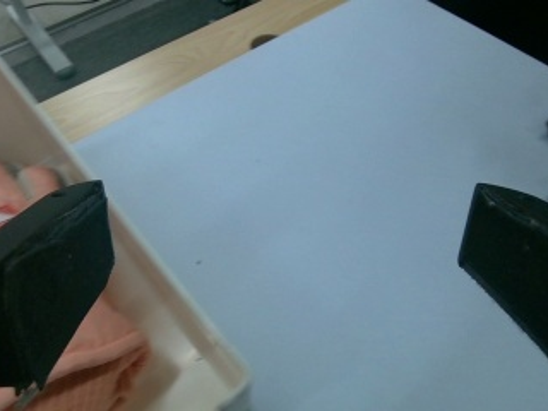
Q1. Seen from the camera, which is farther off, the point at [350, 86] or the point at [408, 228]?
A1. the point at [350, 86]

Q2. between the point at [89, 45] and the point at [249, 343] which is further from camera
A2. the point at [89, 45]

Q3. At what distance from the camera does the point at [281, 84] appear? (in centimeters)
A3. 40.8 cm

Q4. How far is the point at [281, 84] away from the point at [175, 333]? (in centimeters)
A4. 27.8 cm

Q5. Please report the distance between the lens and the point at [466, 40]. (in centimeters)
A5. 46.6 cm

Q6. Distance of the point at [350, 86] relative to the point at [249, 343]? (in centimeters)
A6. 29.0 cm

